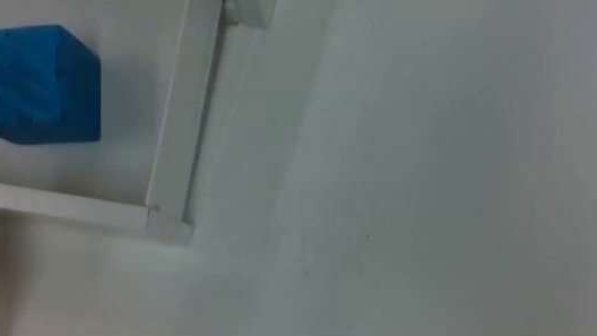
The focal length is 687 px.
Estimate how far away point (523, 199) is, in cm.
37.9
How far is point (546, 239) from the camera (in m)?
0.372
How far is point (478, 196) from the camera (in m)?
0.381
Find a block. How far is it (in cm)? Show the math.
Location: (32, 85)
Endpoints: (34, 26), (34, 144)
Apparent span = 144 - 26 = 118 px
Actual span: about 6.6 cm
Depth = focal length * actual span / apparent span = 687 * 6.6 / 118 = 38.4 cm
